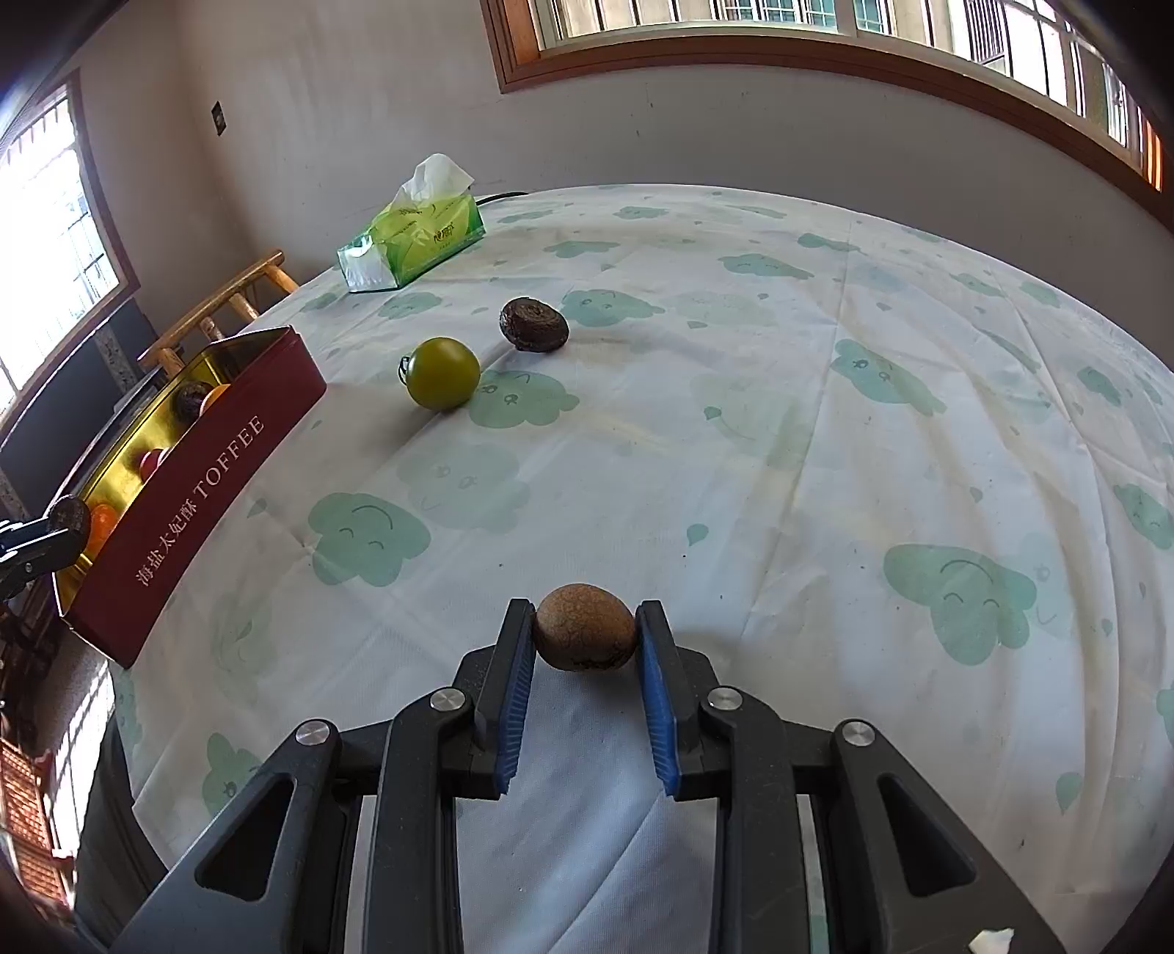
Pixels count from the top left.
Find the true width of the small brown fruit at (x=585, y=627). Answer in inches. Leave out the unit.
1.0
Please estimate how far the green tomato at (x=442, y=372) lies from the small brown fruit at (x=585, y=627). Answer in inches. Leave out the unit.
5.6
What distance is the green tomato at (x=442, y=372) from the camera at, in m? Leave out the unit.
0.197
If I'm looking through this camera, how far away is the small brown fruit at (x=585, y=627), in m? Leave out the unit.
0.107
